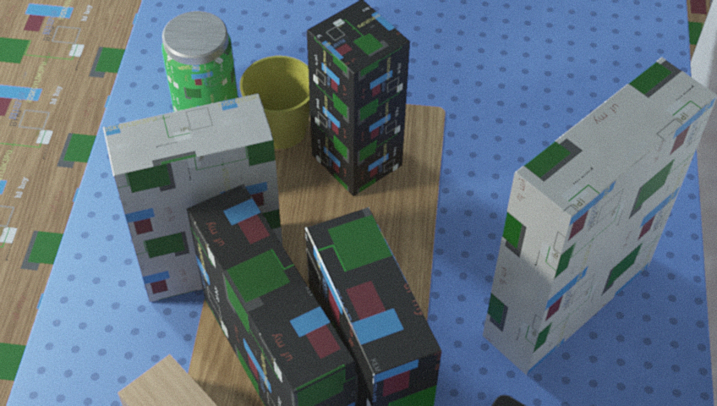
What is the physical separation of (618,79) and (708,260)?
29.4 centimetres

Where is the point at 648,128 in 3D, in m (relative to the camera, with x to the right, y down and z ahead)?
(0.249, -0.064, 0.959)

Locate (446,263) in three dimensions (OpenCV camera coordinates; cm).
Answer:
(9.5, 6.5, 120.9)

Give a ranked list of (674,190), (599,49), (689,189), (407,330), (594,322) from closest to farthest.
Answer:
1. (407,330)
2. (674,190)
3. (594,322)
4. (689,189)
5. (599,49)

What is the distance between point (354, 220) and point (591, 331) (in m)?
0.319

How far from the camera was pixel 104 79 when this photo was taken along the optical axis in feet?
7.890

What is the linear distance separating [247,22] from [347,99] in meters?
0.335

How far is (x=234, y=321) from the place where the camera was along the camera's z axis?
1061 mm

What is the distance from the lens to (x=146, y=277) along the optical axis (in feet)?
3.737

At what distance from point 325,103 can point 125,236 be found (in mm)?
266

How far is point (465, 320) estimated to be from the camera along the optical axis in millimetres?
1168

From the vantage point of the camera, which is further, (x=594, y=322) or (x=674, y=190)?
(x=594, y=322)

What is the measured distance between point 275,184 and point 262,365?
176mm

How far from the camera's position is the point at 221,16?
1425 mm

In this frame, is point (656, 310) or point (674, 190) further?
point (656, 310)

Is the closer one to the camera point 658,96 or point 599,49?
point 658,96

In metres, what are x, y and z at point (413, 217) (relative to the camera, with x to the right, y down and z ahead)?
(0.062, 0.016, 1.243)

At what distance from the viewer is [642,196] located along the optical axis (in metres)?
1.016

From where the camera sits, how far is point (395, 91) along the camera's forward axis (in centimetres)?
116.6

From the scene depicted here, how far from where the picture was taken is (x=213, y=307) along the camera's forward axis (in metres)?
1.145

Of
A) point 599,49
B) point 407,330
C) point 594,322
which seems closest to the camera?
point 407,330

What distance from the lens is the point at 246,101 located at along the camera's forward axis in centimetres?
104.9

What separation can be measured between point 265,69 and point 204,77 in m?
0.082
